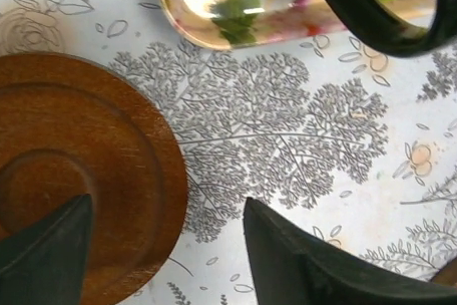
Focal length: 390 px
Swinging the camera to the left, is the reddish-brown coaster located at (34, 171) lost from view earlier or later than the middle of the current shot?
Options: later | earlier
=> later
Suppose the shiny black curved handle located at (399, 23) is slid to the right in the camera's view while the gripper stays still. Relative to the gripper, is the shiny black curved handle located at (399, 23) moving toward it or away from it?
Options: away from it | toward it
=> away from it
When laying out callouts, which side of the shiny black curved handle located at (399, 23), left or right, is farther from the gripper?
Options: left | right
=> right
